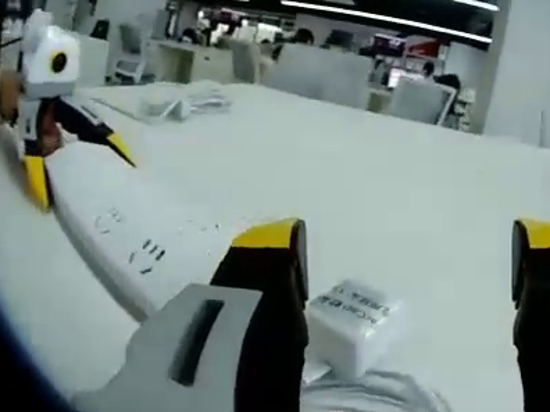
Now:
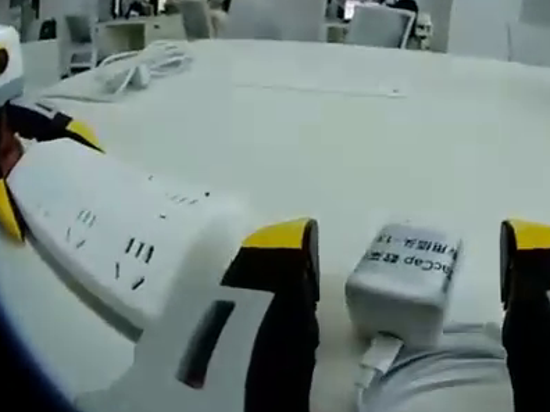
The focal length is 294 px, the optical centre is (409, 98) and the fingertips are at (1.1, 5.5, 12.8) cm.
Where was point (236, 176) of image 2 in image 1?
[252, 212]
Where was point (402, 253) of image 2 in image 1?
[345, 302]
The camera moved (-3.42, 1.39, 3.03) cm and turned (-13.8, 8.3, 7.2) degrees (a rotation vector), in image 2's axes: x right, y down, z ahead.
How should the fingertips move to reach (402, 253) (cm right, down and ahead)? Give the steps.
Match in image 1: (345, 302)
Lens distortion: too large to triangulate
Depth by eye: about 9.8 cm
Right of the camera: about -0.2 cm
Down from the camera: about 5.7 cm
From the fingertips = (right, down, depth) - fingertips = (-0.2, 5.7, 9.8) - (1.1, 5.5, 12.8) = (-1.3, 0.2, -3.0) cm
Would closing now pinch that exact spot? maybe
